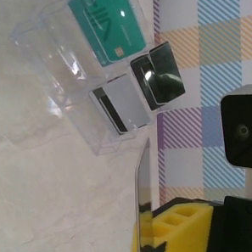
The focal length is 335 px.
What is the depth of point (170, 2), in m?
0.742
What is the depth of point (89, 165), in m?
0.455
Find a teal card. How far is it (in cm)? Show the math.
Position in the image: (108, 21)
Opposite edges: (84, 33), (132, 11)
Apparent span = sqrt((132 - 84)^2 + (33 - 11)^2) = 53 px
Real span ≈ 5.8 cm
Distance from the camera = focal length * real span / apparent span = 335 * 5.8 / 53 = 36.7 cm
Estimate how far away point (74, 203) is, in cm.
42.5
